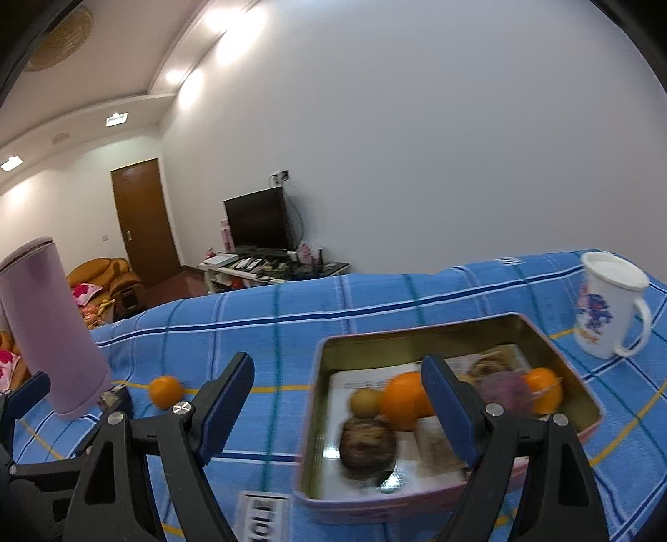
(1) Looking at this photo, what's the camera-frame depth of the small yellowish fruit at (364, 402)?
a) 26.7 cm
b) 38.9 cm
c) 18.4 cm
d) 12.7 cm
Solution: c) 18.4 cm
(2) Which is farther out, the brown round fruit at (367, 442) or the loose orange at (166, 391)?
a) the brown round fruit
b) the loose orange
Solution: b) the loose orange
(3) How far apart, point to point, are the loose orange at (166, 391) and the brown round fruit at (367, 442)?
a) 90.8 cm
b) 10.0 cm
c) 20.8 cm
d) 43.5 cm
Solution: c) 20.8 cm
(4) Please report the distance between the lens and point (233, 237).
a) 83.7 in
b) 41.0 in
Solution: a) 83.7 in
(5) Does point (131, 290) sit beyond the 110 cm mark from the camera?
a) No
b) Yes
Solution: b) Yes
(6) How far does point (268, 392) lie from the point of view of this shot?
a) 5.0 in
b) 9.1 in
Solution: b) 9.1 in
